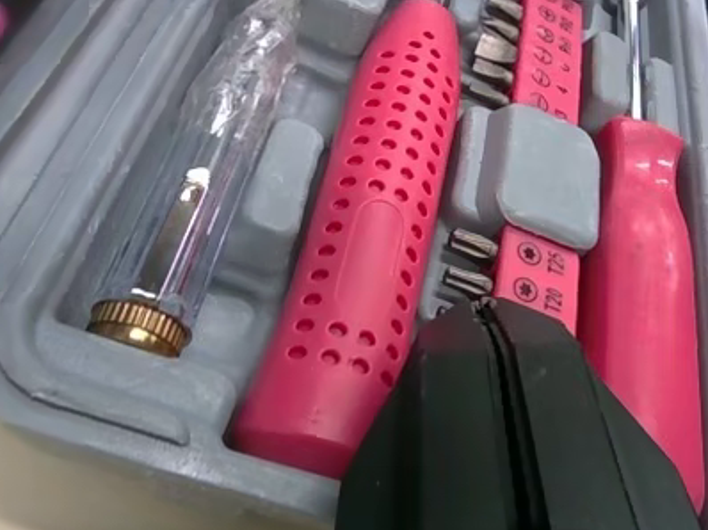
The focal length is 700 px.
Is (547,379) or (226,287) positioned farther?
(226,287)

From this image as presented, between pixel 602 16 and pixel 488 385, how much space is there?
134mm

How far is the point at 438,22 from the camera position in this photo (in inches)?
5.54

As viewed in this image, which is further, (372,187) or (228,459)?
(372,187)

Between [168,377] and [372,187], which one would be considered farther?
[372,187]

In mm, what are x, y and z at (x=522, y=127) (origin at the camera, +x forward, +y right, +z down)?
(132, 32, -26)

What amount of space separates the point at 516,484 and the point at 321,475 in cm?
3.7

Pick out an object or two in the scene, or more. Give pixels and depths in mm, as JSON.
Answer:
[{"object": "bit strip", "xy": [548, 57], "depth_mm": 150}]

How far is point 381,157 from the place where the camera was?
0.394 ft

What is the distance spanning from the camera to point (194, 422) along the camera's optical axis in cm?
8.9

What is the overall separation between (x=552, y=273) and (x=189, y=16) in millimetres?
76

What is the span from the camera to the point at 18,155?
100mm

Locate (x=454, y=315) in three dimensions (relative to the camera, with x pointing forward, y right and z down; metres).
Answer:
(0.094, 0.014, 0.007)

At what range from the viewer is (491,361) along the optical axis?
75 millimetres

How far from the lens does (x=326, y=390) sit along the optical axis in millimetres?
97

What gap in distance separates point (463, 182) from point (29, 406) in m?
0.078

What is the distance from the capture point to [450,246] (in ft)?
0.401

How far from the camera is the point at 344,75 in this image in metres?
0.139
